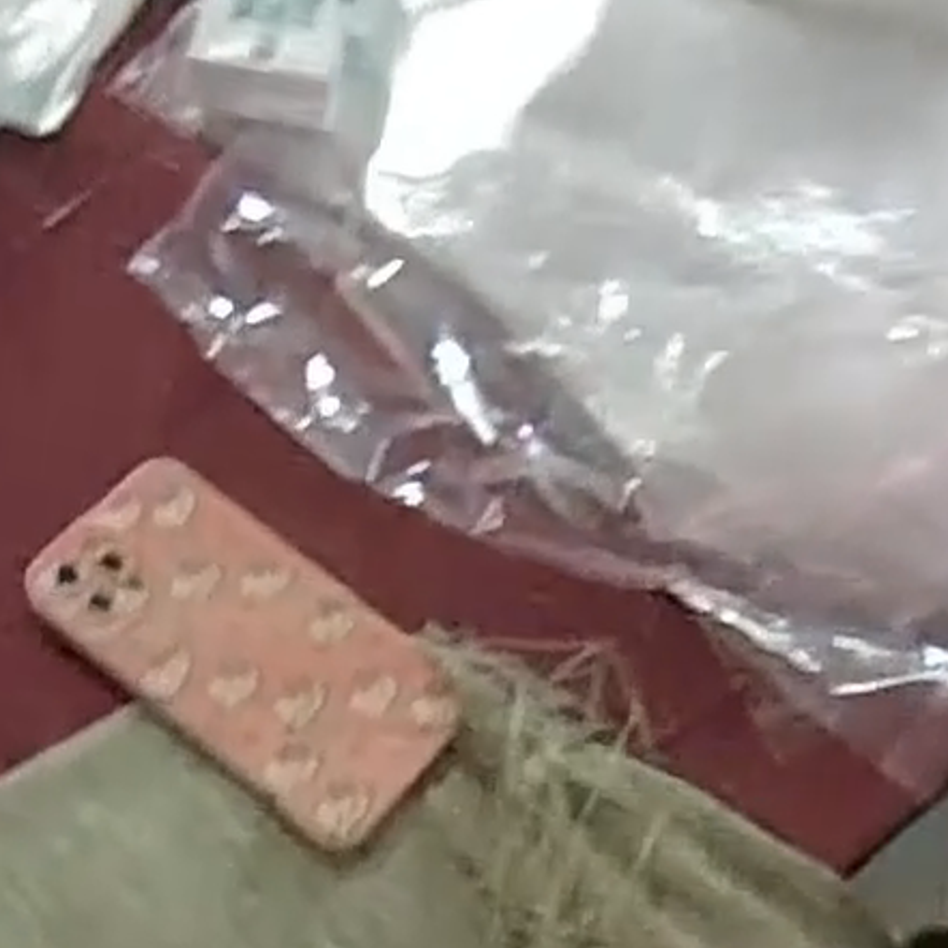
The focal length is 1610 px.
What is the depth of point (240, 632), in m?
0.59
